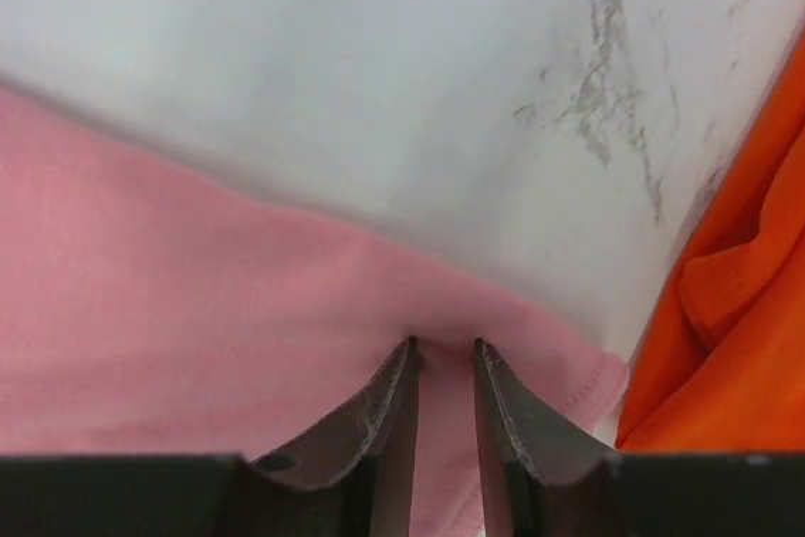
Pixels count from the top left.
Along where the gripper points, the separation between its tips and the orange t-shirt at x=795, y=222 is 3.1 cm.
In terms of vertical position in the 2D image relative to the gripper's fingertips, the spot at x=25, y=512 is further down.
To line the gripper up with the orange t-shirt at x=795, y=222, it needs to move 9.9 cm right.
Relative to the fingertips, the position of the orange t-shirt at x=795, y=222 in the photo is higher.
